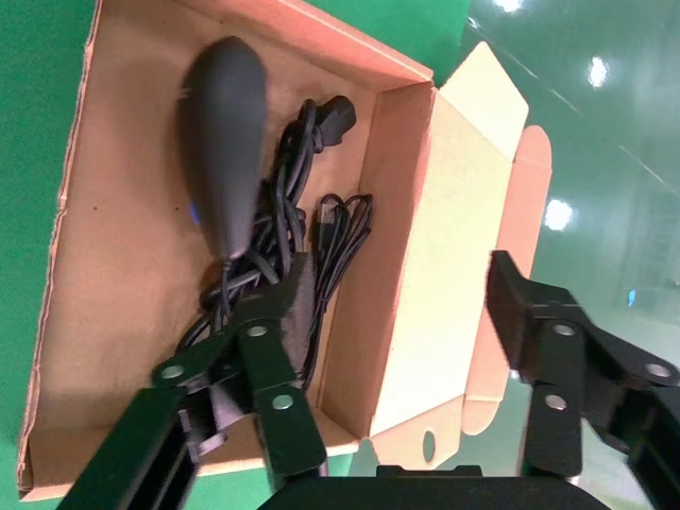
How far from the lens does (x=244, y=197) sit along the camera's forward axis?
239 mm

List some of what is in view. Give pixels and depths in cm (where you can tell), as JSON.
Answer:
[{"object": "cord", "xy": [287, 203]}, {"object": "mouse", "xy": [226, 139], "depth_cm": 23.1}]

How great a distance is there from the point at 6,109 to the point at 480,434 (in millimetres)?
449

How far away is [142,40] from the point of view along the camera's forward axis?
0.24 meters

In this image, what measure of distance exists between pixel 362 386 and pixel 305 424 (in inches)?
8.86

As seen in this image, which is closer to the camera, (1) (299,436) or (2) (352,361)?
(1) (299,436)

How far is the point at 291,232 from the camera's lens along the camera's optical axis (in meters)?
0.27

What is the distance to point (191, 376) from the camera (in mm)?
103

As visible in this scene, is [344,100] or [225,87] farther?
[344,100]

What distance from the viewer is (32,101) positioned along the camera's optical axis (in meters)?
0.22

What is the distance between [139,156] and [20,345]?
106mm

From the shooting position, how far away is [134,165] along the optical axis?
243 mm

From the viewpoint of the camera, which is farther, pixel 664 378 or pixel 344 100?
pixel 344 100

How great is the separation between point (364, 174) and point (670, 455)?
0.27 m

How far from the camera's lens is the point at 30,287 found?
0.23m

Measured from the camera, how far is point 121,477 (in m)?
0.08

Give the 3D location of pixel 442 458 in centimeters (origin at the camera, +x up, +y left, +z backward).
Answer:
(-17.7, -8.9, -39.3)

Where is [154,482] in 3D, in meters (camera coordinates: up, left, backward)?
(-0.041, 0.033, -0.084)
